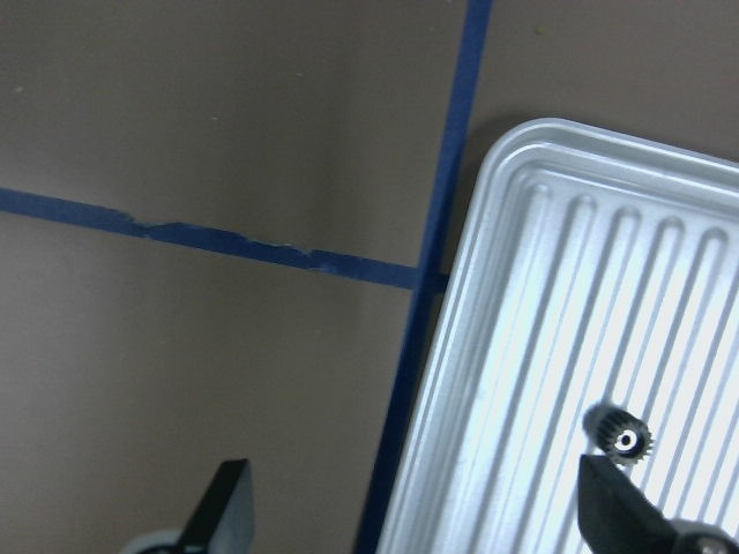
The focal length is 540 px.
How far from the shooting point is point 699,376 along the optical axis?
0.789 ft

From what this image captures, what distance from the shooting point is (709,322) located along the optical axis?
0.780 ft

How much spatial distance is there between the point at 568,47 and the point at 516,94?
2.9 cm

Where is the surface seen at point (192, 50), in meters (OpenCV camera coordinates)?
(-0.075, -0.095, 0.224)

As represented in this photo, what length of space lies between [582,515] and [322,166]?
0.528ft

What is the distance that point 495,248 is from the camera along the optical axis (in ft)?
0.766

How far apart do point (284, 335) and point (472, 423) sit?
0.306ft

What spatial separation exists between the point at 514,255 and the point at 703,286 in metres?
0.085

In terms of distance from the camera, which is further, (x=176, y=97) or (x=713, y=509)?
(x=713, y=509)

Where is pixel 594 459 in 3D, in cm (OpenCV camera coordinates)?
(5.7, 4.7, 13.9)

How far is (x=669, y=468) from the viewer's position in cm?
24.5

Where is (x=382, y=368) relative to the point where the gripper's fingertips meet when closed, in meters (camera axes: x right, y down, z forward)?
(-0.007, -0.016, 0.081)

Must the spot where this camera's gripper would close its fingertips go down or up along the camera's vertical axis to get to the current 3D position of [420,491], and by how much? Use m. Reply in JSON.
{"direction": "down", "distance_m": 0.040}

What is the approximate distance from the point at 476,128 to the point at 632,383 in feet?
0.437

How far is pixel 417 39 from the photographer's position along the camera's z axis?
225 millimetres

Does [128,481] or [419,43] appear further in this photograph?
[128,481]

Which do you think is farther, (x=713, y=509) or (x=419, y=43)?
(x=713, y=509)

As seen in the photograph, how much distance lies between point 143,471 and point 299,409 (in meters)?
0.078

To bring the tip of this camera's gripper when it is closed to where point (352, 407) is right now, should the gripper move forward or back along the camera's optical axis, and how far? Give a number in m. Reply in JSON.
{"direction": "forward", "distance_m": 0.083}

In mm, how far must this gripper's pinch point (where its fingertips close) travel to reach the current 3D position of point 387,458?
90

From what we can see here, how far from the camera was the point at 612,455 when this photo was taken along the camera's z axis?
23.3 centimetres

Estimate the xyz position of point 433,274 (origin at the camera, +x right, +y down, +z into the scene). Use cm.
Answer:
(2.7, -0.1, 23.6)

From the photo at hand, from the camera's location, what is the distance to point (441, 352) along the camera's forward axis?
0.238 m

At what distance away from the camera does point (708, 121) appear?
229 mm

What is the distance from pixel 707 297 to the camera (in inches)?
9.31
